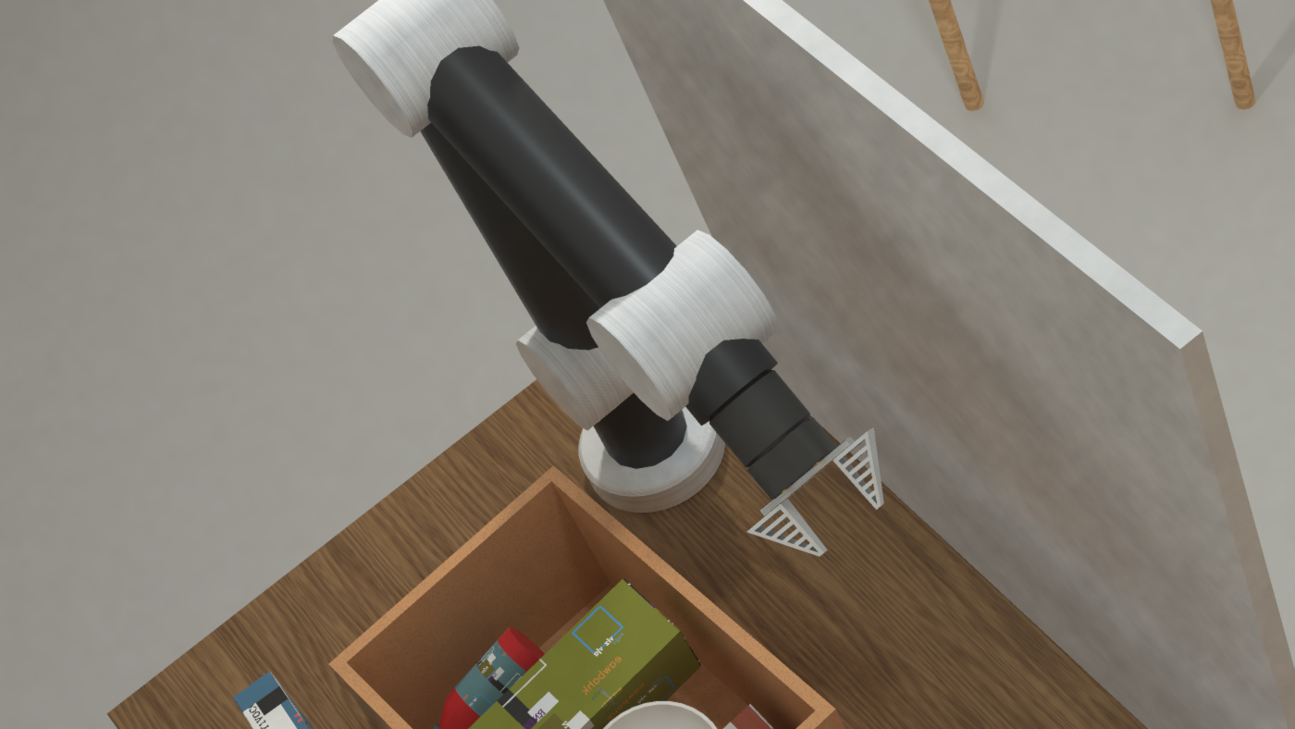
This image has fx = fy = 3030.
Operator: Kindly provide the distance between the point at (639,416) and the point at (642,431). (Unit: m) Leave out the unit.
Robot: 0.02
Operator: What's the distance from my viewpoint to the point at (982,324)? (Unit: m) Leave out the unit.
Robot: 2.39
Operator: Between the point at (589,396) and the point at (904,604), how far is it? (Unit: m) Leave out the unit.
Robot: 0.33
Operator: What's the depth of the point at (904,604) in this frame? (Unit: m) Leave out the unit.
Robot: 2.65
